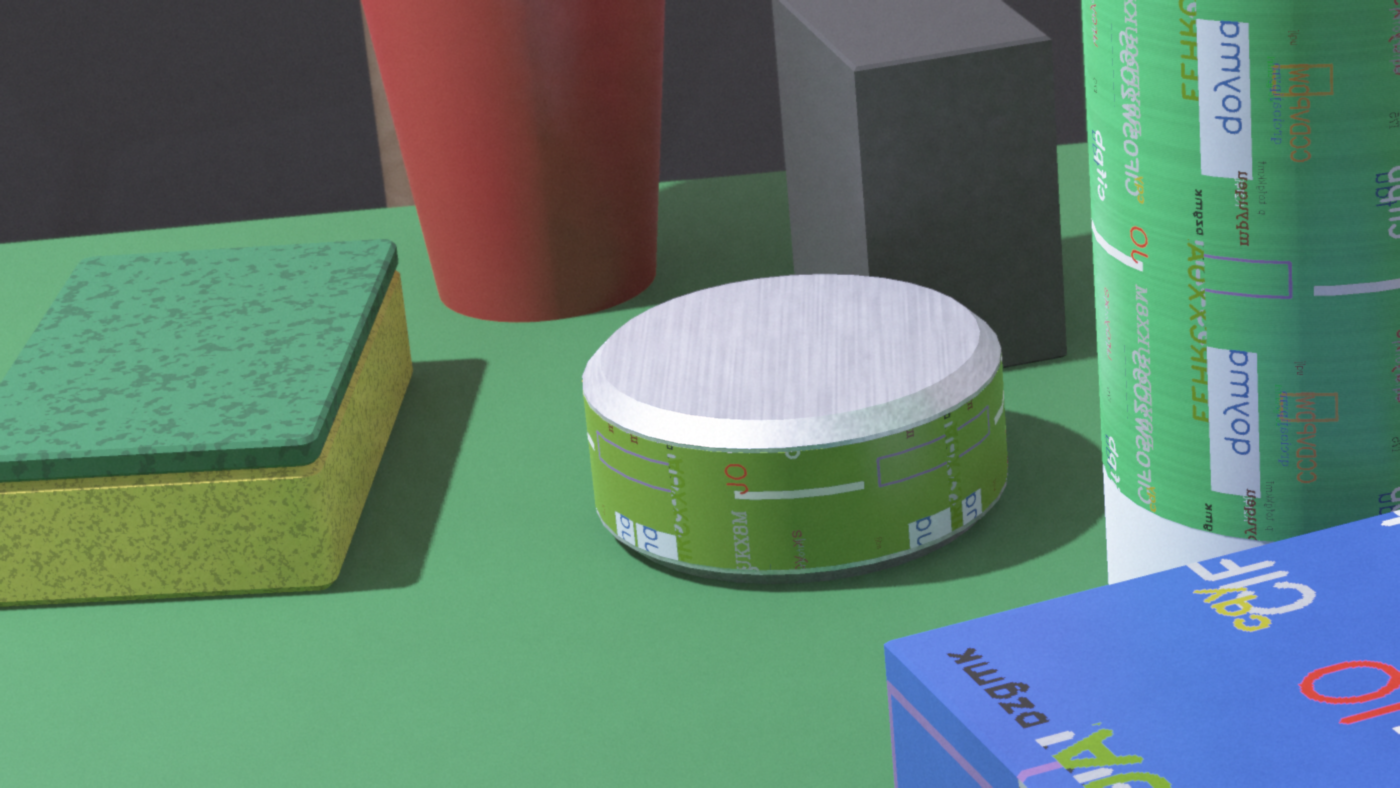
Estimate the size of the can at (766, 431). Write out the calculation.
Actual span: about 8.3 cm
Endpoints: (589, 449), (1004, 408)
Span in pixels = sqrt((1004 - 589)^2 + (449 - 408)^2) = 417 px
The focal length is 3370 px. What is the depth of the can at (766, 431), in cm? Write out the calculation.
Distance = focal length * actual span / span in pixels = 3370 * 8.3 / 417 = 67.1 cm
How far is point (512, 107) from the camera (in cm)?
77.4
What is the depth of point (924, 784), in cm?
52.2
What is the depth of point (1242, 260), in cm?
55.1
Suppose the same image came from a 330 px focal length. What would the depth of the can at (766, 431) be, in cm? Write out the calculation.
Distance = focal length * actual span / span in pixels = 330 * 8.3 / 417 = 6.6 cm
